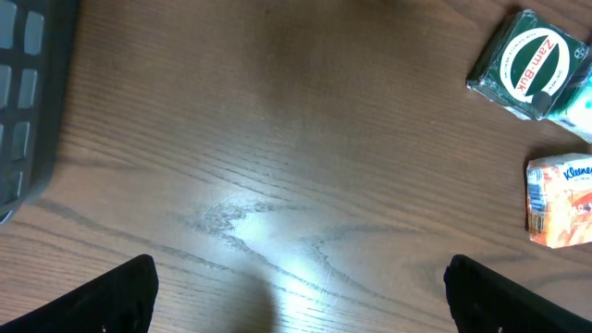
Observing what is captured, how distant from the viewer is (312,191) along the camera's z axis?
0.864 feet

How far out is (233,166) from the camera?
0.835 ft

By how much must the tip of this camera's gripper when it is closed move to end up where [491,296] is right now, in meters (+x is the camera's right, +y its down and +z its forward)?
(0.049, -0.002, -0.022)

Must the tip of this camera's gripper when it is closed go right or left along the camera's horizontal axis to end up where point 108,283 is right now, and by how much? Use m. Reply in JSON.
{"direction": "left", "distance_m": 0.046}

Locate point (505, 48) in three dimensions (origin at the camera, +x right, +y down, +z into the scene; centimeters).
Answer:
(16.0, -9.2, 22.9)

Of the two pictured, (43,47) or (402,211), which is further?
(402,211)

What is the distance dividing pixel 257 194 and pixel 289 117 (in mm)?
72

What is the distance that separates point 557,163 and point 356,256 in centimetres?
18.6

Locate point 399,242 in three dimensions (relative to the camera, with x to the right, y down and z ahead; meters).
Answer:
(0.094, 0.070, 0.278)

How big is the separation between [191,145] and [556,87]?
0.29 meters

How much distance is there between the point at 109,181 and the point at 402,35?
272mm

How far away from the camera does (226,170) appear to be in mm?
255

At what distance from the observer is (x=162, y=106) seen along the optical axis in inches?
9.55

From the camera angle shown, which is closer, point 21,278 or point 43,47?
point 43,47

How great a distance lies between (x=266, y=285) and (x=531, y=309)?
0.790ft

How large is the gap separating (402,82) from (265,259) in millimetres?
195

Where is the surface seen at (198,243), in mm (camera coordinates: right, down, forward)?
(-88, 67, 265)

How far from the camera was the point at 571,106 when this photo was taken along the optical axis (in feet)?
0.77

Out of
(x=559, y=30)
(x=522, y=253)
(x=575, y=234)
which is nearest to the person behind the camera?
(x=559, y=30)

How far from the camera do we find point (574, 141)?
0.893 feet

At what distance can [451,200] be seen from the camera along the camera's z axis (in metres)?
0.27

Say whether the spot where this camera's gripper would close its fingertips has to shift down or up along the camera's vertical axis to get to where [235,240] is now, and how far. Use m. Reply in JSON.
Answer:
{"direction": "down", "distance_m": 0.031}

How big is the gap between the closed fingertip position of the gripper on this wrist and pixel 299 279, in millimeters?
195

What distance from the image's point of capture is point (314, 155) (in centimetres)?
25.8

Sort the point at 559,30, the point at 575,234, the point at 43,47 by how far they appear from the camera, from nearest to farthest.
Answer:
the point at 43,47
the point at 559,30
the point at 575,234

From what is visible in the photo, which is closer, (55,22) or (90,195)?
(55,22)

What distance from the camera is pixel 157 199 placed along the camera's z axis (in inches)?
10.05
